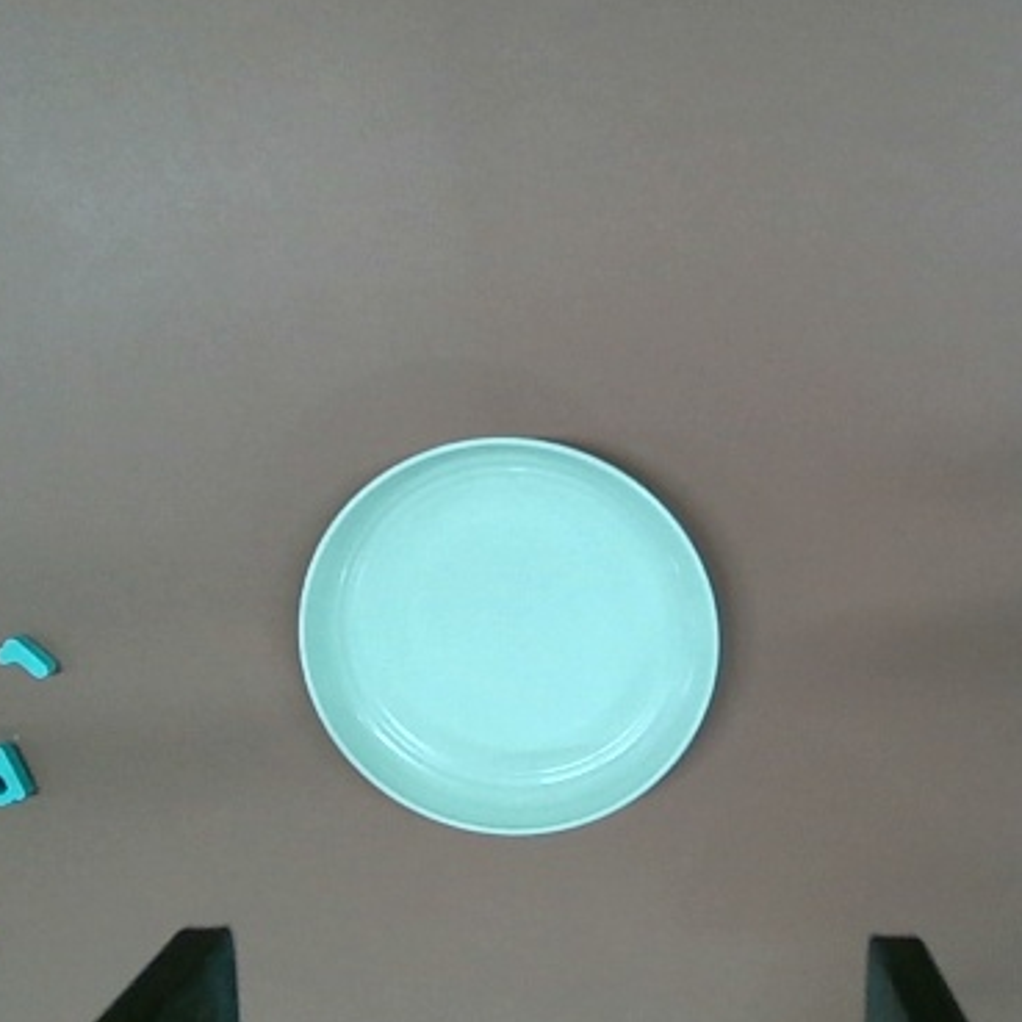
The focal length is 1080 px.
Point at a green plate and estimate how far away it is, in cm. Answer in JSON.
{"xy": [505, 605], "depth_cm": 52.6}
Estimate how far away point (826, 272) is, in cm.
48.2
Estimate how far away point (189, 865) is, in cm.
57.5
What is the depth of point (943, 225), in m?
0.475
